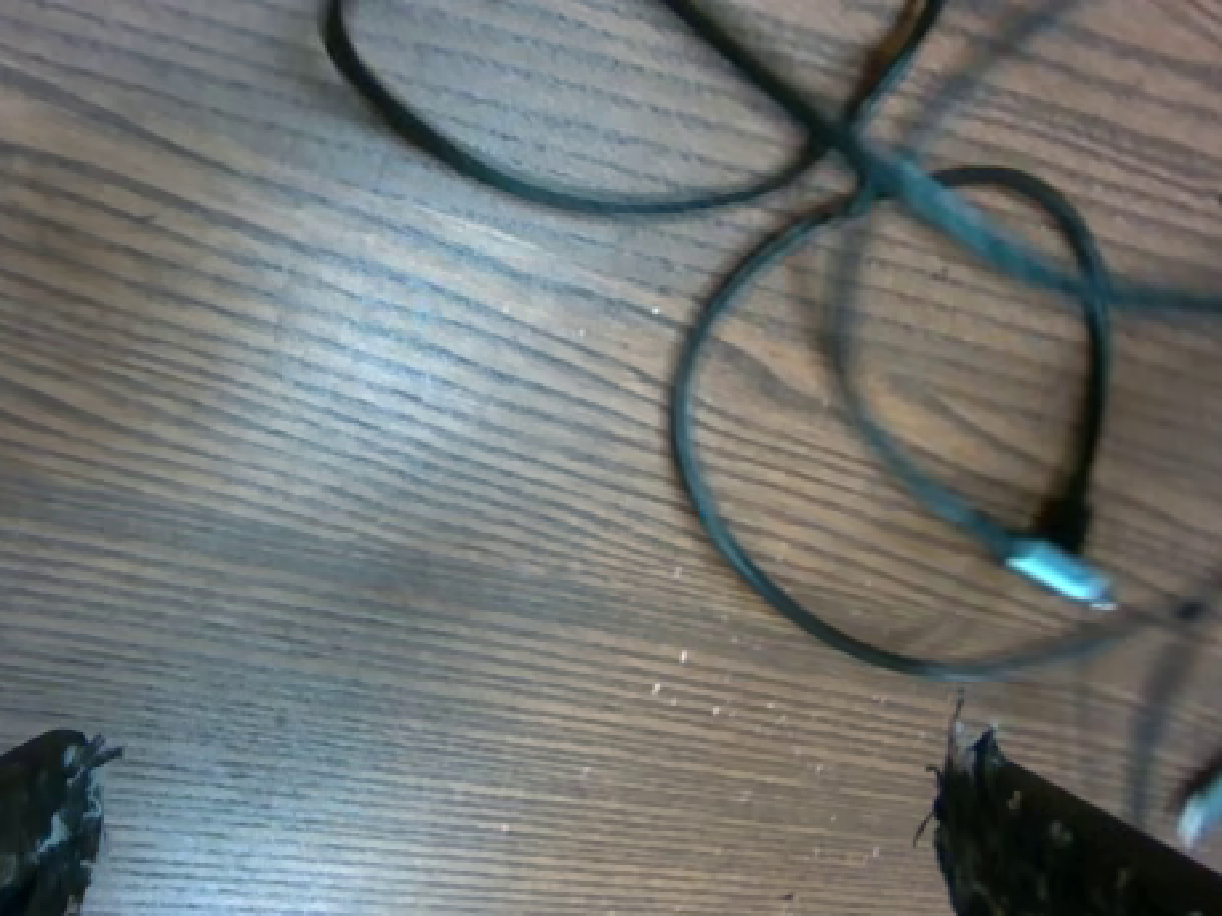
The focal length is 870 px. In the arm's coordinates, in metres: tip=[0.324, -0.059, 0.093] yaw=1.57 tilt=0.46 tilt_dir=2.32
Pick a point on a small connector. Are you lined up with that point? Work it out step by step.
Small connector: pixel (1042, 560)
Spot straight below the gripper: (369, 567)
Error right in the picture: about 0.202 m
Error up in the picture: about -0.014 m
Picture right, in the arm's axes = (cos(yaw), sin(yaw)) = (cos(1.57), sin(1.57)) = (0.001, 1.000)
Picture up, in the arm's axes = (-sin(yaw), cos(yaw)) = (-1.000, 0.001)
Move = error right * picture right + error up * picture up = 0.202 * (0.001, 1.000) + (-0.014) * (-1.000, 0.001) = (0.014, 0.202) m
Goal = tip + move = (0.324, -0.059) + (0.014, 0.202) = (0.338, 0.143) m
Distance to move = sqrt(0.014^2 + 0.202^2) = 0.202 m
Lined up (within 0.02 m)? 0.202 >= 0.02, so no
